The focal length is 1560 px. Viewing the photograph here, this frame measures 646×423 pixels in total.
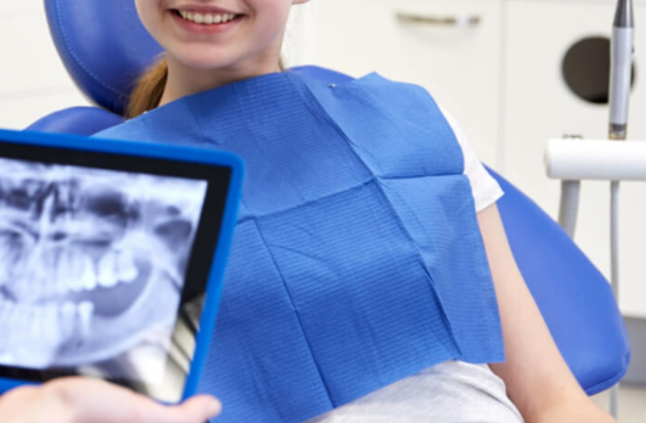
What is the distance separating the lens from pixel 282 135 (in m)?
1.36

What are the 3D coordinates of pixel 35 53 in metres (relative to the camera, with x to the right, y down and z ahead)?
(-0.47, -0.26, 2.50)

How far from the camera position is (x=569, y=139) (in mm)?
1534

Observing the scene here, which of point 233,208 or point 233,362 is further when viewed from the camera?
point 233,362

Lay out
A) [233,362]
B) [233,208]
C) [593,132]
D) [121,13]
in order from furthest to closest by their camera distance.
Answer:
[593,132] > [121,13] > [233,362] > [233,208]

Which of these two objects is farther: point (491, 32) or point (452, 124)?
point (491, 32)

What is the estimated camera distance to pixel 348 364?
128 cm

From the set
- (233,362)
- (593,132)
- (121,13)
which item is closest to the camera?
(233,362)

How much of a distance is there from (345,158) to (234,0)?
0.17m

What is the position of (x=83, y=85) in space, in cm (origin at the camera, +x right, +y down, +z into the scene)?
(-24, -13, 154)

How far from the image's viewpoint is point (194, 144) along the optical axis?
1.34 m

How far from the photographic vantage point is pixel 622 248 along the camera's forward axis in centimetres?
265

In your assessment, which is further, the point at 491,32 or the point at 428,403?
the point at 491,32

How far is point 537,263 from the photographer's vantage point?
1.50 meters

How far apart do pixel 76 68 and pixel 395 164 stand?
357 millimetres

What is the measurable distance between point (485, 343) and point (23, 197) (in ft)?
1.64

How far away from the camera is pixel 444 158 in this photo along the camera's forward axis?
140 centimetres

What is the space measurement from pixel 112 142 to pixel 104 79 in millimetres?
575

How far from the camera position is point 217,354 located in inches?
50.0

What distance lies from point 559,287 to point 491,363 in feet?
0.51

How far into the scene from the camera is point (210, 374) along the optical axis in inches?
49.7

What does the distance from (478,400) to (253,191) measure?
0.84ft

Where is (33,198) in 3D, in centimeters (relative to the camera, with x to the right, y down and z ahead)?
(-18, -1, 97)
